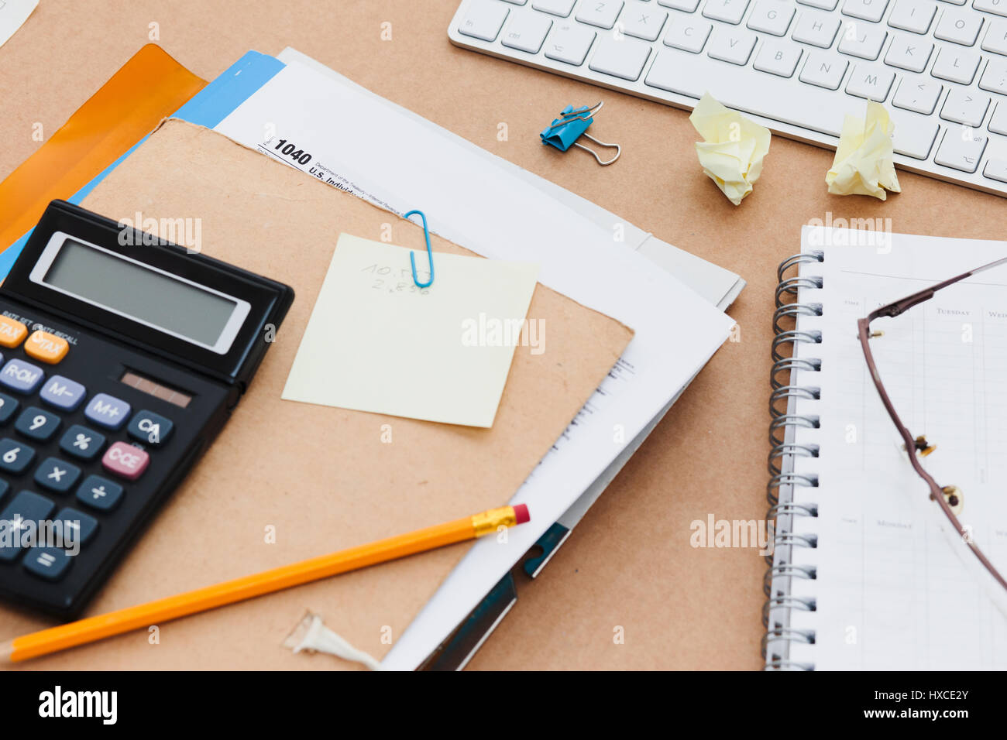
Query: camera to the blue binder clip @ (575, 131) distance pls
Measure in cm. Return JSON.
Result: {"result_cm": 47.7}
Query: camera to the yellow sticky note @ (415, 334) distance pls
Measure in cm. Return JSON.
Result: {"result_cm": 41.9}
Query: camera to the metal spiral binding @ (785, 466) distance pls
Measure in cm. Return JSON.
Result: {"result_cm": 41.7}
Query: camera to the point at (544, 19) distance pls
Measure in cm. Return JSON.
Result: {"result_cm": 49.5}
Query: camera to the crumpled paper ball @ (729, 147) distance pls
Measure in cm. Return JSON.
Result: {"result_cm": 46.2}
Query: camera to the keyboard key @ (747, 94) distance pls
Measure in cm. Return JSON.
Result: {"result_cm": 47.4}
